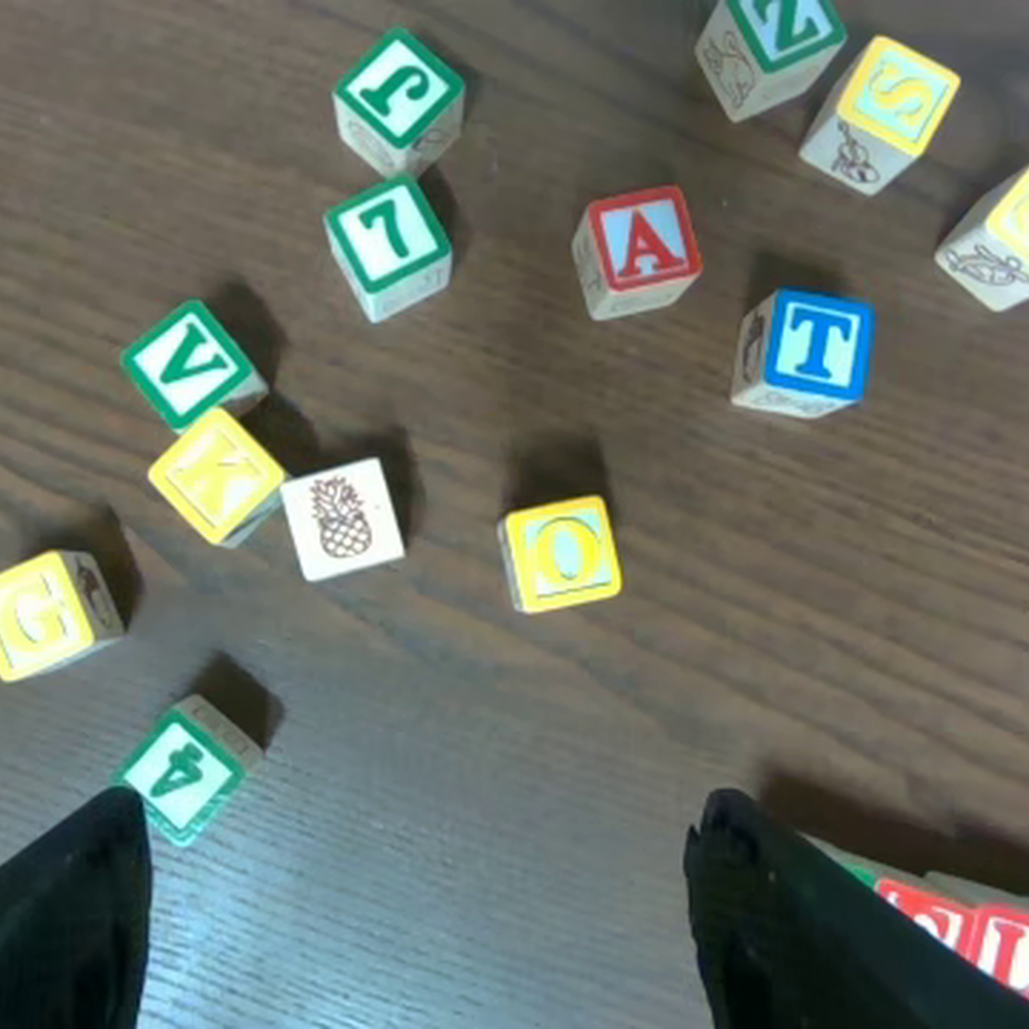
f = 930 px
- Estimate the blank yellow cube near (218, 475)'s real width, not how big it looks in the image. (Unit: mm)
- about 34 mm
